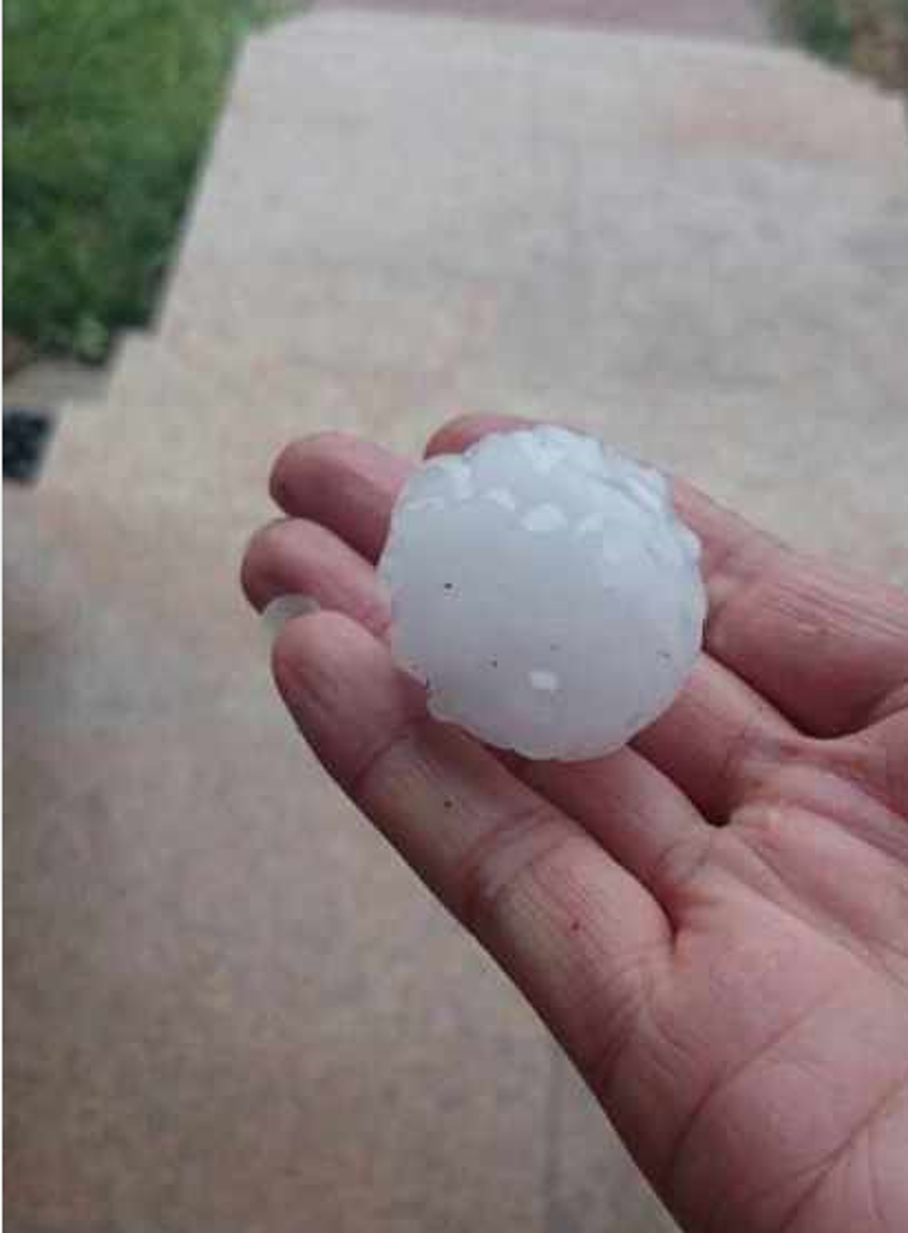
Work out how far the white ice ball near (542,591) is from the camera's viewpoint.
360 mm.
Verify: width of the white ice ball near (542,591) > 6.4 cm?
No.
